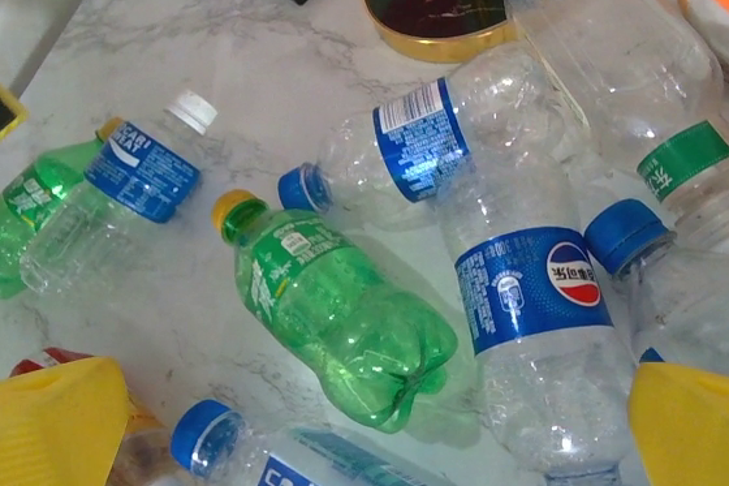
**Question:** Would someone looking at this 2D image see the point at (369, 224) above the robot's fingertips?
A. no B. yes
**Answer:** B

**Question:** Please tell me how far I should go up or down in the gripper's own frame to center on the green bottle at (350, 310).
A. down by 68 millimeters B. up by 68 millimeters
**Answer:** A

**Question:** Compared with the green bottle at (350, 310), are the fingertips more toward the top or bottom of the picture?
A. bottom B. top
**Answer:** A

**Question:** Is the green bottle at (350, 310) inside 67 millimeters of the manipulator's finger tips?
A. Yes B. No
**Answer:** B

